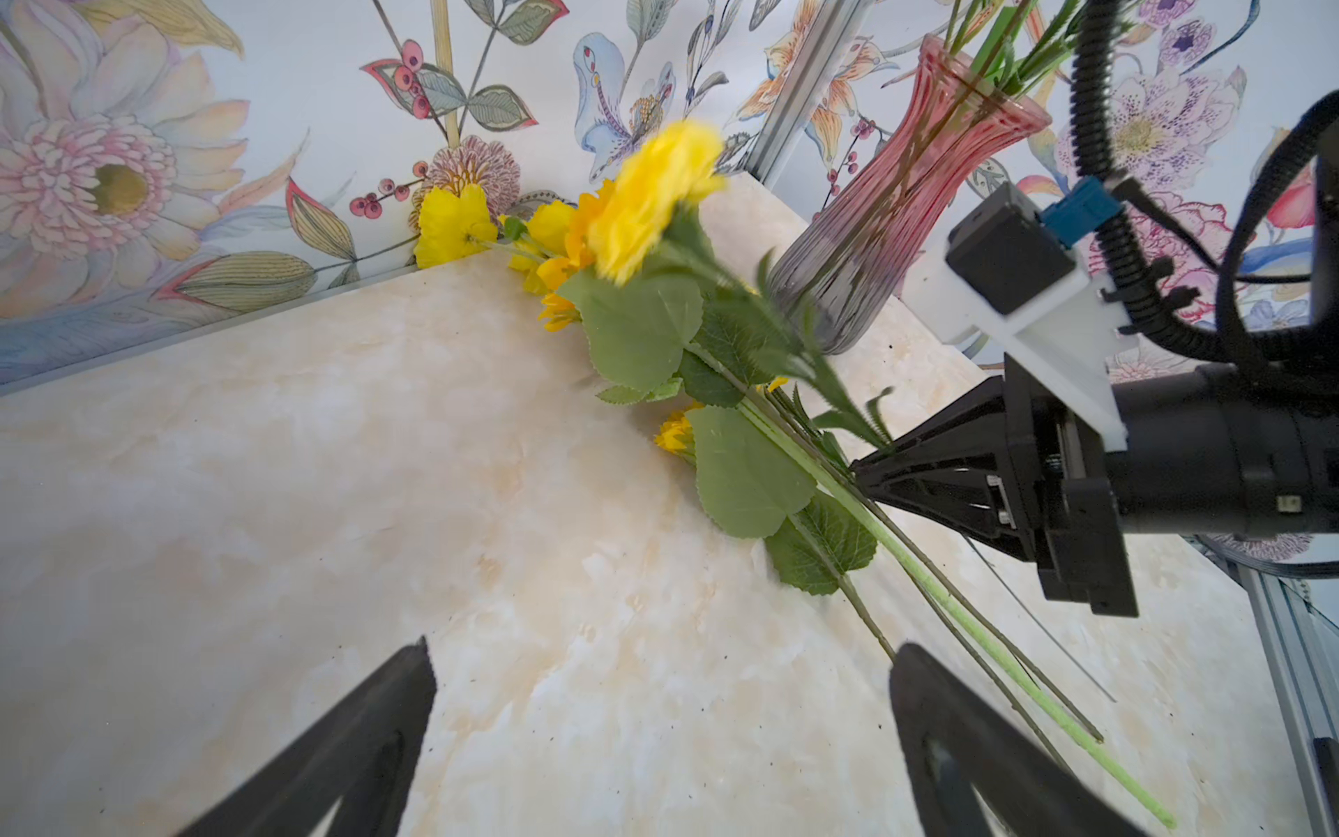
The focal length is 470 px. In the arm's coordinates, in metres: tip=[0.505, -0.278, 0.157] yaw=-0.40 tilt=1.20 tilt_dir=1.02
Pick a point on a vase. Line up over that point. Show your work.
Vase: pixel (905, 204)
Where the gripper would land: (543, 759)
Error right in the image ≈ 0.194 m
Error up in the image ≈ 0.310 m
Image right, in the arm's axes = (cos(yaw), sin(yaw)) = (cos(-0.40), sin(-0.40)) = (0.921, -0.389)
Image up, in the arm's axes = (-sin(yaw), cos(yaw)) = (0.389, 0.921)
Move = error right × image right + error up × image up = 0.194 × (0.921, -0.389) + 0.310 × (0.389, 0.921) = (0.299, 0.210) m
Goal = tip + move = (0.505, -0.278) + (0.299, 0.210) = (0.804, -0.068) m
Distance to move = √(0.299² + 0.210²) = 0.365 m
Already lined up (within 0.02 m)? 0.365 ≥ 0.02, so no
